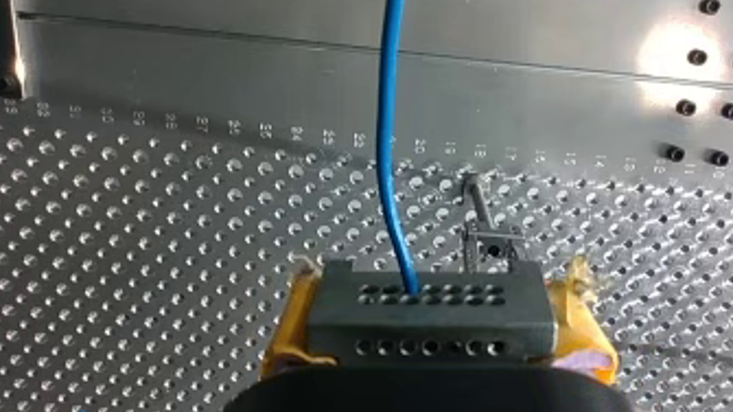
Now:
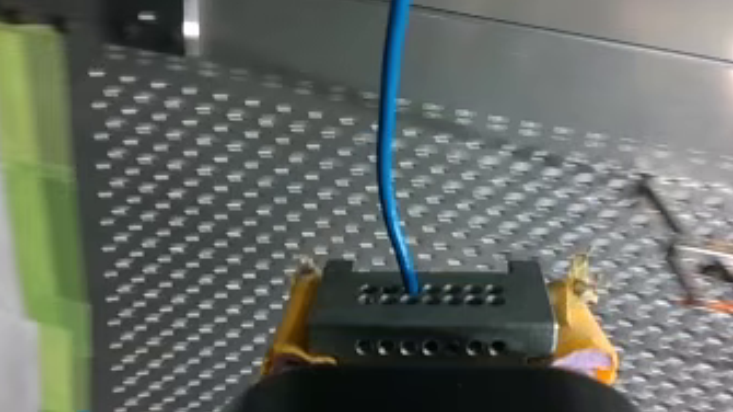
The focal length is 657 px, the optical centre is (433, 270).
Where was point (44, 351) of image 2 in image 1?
out of view
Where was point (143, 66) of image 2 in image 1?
out of view
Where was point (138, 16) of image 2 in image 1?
out of view
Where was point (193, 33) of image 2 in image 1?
[26, 76]
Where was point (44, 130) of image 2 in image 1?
out of view
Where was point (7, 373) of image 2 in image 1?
out of view
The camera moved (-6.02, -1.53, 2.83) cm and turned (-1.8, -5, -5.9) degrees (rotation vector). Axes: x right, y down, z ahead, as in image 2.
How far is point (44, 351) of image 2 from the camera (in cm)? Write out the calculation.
In image 1: out of view, so can't triangulate
Depth by eye ~ 55.2 cm
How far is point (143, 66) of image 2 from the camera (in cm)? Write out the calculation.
In image 1: out of view, so can't triangulate
Depth by eye ~ 43.4 cm
